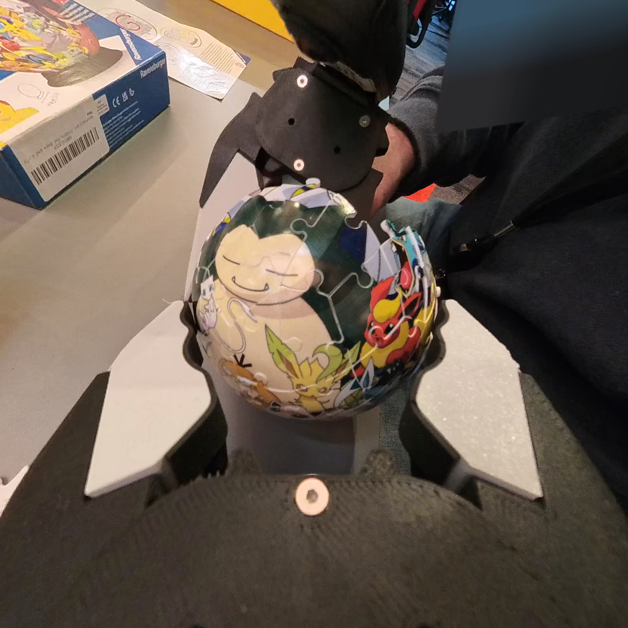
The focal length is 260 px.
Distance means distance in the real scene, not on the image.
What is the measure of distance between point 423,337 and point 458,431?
0.049m

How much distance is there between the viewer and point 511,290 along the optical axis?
0.203 meters

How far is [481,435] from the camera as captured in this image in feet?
0.207

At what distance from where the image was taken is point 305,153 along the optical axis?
0.150 m

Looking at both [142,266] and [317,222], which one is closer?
[317,222]

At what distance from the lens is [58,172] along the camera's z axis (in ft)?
0.640

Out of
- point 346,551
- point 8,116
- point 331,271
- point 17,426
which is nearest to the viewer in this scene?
point 346,551

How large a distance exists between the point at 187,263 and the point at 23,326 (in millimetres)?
103

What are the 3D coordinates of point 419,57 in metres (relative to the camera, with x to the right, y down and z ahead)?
(1.185, -2.886, 2.960)

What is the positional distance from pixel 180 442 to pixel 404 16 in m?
0.156

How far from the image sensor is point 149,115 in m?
0.266

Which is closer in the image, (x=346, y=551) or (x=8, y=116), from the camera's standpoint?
(x=346, y=551)

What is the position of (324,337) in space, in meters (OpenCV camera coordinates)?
(0.004, 0.008, 0.091)

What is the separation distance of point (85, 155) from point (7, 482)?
0.746 feet

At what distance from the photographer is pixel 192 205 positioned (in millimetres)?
241

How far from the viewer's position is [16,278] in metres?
0.169

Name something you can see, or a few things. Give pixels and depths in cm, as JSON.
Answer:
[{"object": "printed paper leaflet", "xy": [203, 64], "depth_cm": 35.2}]

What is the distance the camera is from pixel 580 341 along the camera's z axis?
0.539ft
